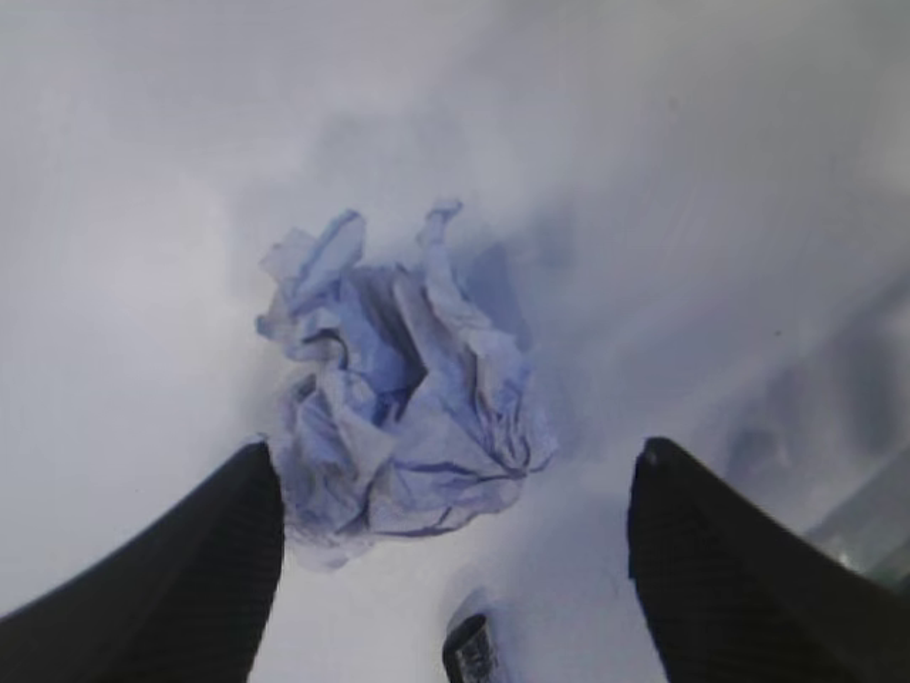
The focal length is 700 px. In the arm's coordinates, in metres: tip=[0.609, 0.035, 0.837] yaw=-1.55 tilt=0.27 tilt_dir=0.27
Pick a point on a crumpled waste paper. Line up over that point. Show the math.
Crumpled waste paper: pixel (400, 414)
Going straight down, the gripper lands at: (452, 449)
Gap right in the image ≈ -0.009 m
Gap up in the image ≈ 0.006 m
Image right, in the arm's axes = (cos(yaw), sin(yaw)) = (cos(-1.55), sin(-1.55)) = (0.021, -1.000)
Image up, in the arm's axes = (-sin(yaw), cos(yaw)) = (1.000, 0.021)
Move = gap right · image right + gap up · image up = -0.009 · (0.021, -1.000) + 0.006 · (1.000, 0.021) = (0.006, 0.009) m
Goal = tip + move = (0.609, 0.035) + (0.006, 0.009) = (0.615, 0.044) m
Length of the move = √(0.006² + 0.009²) = 0.011 m
Lined up before moving (within 0.02 m)? 0.011 < 0.02, so yes
